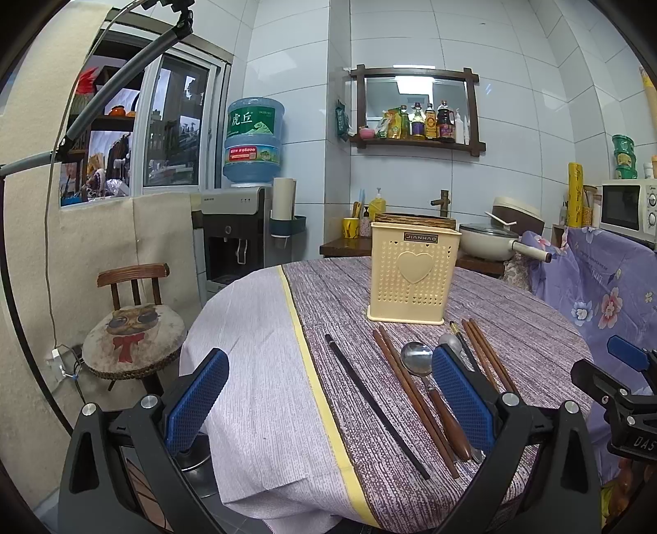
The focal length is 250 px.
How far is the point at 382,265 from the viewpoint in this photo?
1.229 ft

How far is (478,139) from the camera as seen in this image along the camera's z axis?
3.470ft

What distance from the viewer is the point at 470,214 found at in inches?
47.66

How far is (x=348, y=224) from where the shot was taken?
128.8 centimetres

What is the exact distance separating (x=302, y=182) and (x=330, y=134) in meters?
0.268

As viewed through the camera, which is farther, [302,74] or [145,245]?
[302,74]

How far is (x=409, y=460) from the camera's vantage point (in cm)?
15.5

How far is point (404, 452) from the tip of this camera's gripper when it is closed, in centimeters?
13.1

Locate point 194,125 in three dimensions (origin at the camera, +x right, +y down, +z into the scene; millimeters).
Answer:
(-646, -718, 918)

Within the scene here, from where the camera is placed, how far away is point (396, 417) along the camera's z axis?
0.670 ft

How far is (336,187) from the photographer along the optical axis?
1.192m

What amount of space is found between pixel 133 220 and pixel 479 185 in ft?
5.340

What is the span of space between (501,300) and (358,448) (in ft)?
1.625

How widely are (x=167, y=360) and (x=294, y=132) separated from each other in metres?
1.053

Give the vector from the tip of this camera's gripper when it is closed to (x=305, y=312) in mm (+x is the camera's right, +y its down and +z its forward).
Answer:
(-41, 28, 296)

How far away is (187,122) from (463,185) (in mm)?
1455

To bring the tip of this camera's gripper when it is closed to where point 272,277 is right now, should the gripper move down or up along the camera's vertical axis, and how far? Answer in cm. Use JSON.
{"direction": "up", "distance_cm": 3.1}

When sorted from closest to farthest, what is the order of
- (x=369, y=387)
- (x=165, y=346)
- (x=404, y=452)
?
(x=404, y=452)
(x=369, y=387)
(x=165, y=346)

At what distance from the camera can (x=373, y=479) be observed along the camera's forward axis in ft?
0.460

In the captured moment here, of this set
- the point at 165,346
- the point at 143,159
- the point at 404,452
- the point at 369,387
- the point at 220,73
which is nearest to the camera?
the point at 404,452

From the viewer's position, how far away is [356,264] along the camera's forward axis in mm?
749

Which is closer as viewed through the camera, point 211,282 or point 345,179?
point 211,282

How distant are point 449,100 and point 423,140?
0.362 m

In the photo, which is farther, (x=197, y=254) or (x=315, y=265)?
(x=197, y=254)

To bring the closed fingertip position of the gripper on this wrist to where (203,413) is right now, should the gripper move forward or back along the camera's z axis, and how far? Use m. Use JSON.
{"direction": "back", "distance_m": 0.054}

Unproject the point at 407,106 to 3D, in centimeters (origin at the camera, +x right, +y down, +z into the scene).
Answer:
(44.2, -96.5, 114.7)

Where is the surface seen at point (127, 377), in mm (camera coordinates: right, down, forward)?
(-425, 214, 371)
